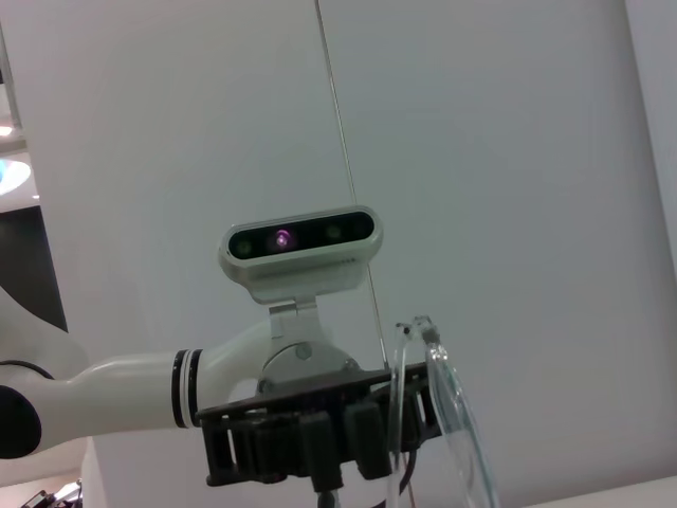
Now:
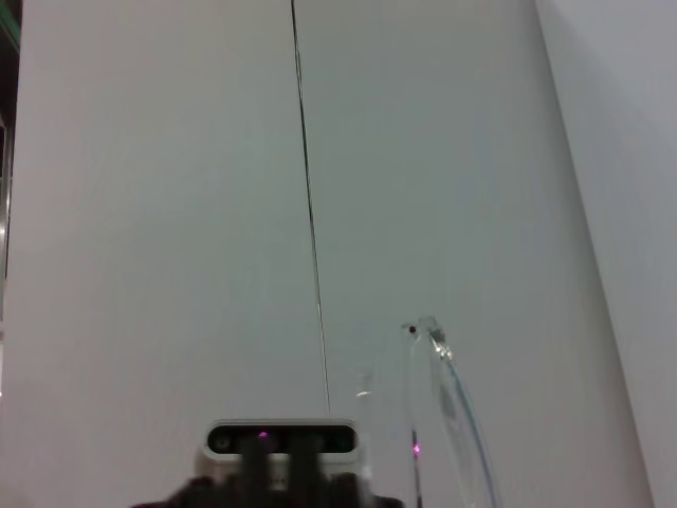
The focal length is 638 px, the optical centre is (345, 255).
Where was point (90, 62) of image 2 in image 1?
out of view
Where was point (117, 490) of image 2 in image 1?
[173, 287]
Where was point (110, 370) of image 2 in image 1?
[142, 182]
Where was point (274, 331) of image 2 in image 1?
[293, 129]
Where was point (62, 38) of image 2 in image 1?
out of view
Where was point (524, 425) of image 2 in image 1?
[545, 196]
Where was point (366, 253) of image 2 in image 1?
[379, 35]
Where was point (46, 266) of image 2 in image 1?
[54, 83]
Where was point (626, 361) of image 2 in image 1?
[651, 124]
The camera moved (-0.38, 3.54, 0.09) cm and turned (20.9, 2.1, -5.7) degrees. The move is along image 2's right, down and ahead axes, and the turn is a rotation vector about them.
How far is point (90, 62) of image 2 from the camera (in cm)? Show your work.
Match in image 1: out of view, so can't triangulate
Depth: about 90.5 cm
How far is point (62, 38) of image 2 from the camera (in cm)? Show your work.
Match in image 1: out of view, so can't triangulate
Depth: about 91.7 cm
